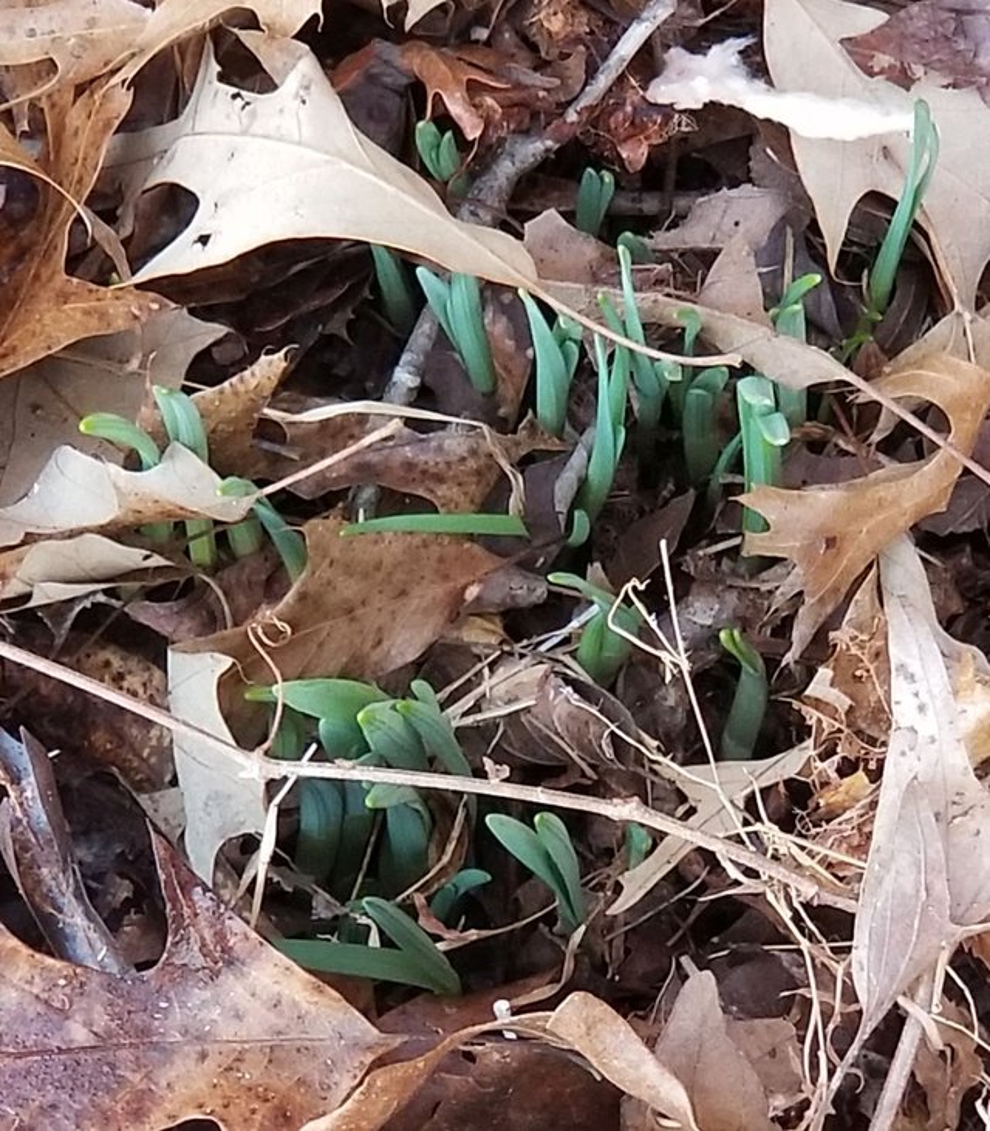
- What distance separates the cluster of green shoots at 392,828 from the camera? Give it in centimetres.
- 56.7 centimetres.
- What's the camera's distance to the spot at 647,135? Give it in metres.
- 0.622 metres.
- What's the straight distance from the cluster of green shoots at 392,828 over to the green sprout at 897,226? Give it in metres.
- 0.206 metres.
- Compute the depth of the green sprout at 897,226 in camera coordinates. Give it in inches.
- 23.4 inches.
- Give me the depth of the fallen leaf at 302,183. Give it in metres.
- 0.577 metres.
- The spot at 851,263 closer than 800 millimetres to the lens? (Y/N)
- Y.
